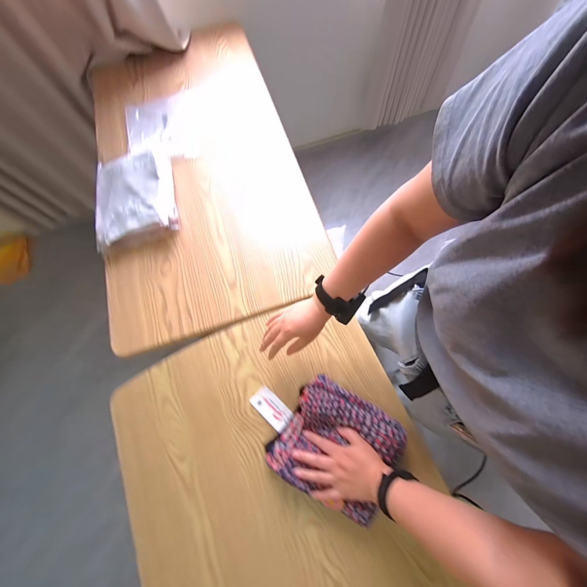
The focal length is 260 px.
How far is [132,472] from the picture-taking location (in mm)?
548

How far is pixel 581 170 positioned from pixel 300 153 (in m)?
1.672

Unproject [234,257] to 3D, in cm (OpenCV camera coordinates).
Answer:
(-15.5, -9.5, 69.0)

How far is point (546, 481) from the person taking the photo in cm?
18.0

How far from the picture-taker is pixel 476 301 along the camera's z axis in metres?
0.208

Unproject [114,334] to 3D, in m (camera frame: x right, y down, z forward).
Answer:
(-0.428, 0.098, 0.630)

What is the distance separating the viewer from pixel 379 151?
161.0cm

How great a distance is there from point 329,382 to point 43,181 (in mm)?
1612

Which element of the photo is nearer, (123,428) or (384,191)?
(123,428)

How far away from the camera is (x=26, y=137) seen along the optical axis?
1090mm

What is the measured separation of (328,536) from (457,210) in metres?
0.592

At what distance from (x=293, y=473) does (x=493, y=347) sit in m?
0.425

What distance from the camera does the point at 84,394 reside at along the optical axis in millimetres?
1471

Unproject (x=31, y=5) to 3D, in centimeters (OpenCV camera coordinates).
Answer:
(-78.6, -86.2, 80.0)

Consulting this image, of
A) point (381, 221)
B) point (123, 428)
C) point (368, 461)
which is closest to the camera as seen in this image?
point (381, 221)

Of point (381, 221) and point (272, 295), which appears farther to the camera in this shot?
point (272, 295)

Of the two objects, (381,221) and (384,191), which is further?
(384,191)

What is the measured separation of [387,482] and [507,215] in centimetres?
40.1

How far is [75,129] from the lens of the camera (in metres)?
1.127

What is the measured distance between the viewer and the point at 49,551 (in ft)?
3.991

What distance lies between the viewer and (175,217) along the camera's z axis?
2.331ft

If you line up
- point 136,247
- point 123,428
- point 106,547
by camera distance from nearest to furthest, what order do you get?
point 123,428, point 136,247, point 106,547

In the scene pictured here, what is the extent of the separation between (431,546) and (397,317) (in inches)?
12.86
